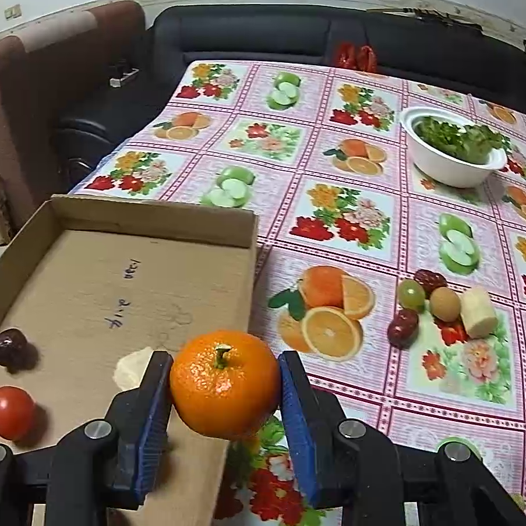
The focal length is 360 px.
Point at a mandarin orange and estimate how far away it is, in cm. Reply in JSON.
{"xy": [225, 383], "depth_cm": 10.1}
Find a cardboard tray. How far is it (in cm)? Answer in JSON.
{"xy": [149, 215], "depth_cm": 31.2}
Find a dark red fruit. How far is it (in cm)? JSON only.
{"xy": [10, 348], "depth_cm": 21.7}
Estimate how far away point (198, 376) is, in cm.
10.3
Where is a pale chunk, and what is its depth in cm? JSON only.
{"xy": [133, 367], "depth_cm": 20.1}
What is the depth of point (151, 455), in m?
0.079
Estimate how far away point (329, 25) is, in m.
1.179
